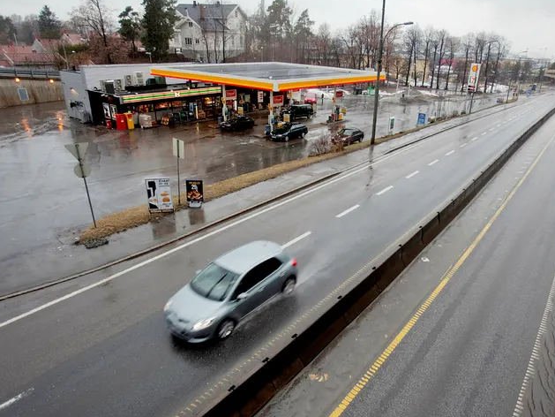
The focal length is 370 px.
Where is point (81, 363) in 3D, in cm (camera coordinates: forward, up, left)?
(845, -329, 405)

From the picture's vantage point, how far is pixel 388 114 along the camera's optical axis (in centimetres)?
4545

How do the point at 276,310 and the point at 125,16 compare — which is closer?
the point at 276,310

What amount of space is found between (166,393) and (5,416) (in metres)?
2.70

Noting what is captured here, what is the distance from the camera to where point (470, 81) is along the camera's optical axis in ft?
227

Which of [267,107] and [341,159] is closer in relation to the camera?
[341,159]

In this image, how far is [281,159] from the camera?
24.9 metres

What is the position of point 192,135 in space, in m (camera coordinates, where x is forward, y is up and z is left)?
(31.45, 5.76, 6.47)

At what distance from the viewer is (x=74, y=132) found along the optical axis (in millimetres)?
32941

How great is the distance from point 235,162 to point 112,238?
11405 millimetres

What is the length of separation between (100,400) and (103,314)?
2.88 metres

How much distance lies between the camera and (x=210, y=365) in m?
8.16

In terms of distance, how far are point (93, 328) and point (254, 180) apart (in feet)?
37.2

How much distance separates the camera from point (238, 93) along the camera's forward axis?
134 feet

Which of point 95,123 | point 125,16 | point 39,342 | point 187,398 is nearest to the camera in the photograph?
point 187,398

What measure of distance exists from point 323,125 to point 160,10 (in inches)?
1578

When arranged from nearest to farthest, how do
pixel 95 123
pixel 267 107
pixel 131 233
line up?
pixel 131 233 < pixel 95 123 < pixel 267 107

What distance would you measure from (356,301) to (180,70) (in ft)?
102

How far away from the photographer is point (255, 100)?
42387 millimetres

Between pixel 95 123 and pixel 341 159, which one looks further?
pixel 95 123

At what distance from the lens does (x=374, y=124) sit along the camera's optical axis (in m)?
27.4

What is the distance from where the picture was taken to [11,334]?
31.4ft

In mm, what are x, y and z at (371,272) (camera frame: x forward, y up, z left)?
(10176, -1810, -2707)
